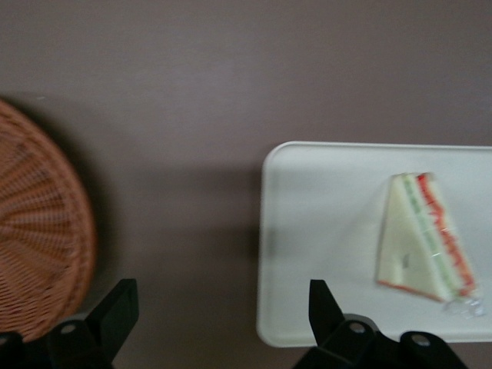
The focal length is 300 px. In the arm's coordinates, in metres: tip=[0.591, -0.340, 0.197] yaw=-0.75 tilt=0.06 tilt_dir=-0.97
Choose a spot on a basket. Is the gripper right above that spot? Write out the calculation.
Basket: at (38, 231)
Spot straight below the gripper: (227, 203)
Offset right in the picture ≈ -0.210 m
Offset up in the picture ≈ -0.023 m
Picture right, in the arm's axes = (cos(yaw), sin(yaw)) = (cos(-0.75), sin(-0.75)) = (0.732, -0.682)
Picture up, in the arm's axes = (-sin(yaw), cos(yaw)) = (0.682, 0.732)
Move = offset right × picture right + offset up × picture up = -0.210 × (0.732, -0.682) + (-0.023) × (0.682, 0.732) = (-0.169, 0.126) m
Goal = tip + move = (0.591, -0.340) + (-0.169, 0.126) = (0.422, -0.214) m
Length of the move = √((-0.169)² + 0.126²) = 0.211 m
Lined up (within 0.02 m)? 0.211 ≥ 0.02, so no
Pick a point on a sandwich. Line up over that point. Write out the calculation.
Sandwich: at (423, 239)
Spot straight below the gripper: (227, 203)
Offset right in the picture ≈ 0.211 m
Offset up in the picture ≈ -0.033 m
Picture right, in the arm's axes = (cos(yaw), sin(yaw)) = (cos(-0.75), sin(-0.75)) = (0.732, -0.682)
Picture up, in the arm's axes = (-sin(yaw), cos(yaw)) = (0.682, 0.732)
Move = offset right × picture right + offset up × picture up = 0.211 × (0.732, -0.682) + (-0.033) × (0.682, 0.732) = (0.132, -0.168) m
Goal = tip + move = (0.591, -0.340) + (0.132, -0.168) = (0.723, -0.508) m
Length of the move = √(0.132² + (-0.168)²) = 0.214 m
Already lined up (within 0.02 m)? 0.214 ≥ 0.02, so no
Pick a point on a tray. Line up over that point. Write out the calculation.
Tray: at (323, 216)
Spot straight below the gripper: (227, 203)
Offset right in the picture ≈ 0.115 m
Offset up in the picture ≈ -0.018 m
Picture right, in the arm's axes = (cos(yaw), sin(yaw)) = (cos(-0.75), sin(-0.75)) = (0.732, -0.682)
Picture up, in the arm's axes = (-sin(yaw), cos(yaw)) = (0.682, 0.732)
Move = offset right × picture right + offset up × picture up = 0.115 × (0.732, -0.682) + (-0.018) × (0.682, 0.732) = (0.072, -0.092) m
Goal = tip + move = (0.591, -0.340) + (0.072, -0.092) = (0.663, -0.432) m
Length of the move = √(0.072² + (-0.092)²) = 0.117 m
Already lined up (within 0.02 m)? 0.117 ≥ 0.02, so no
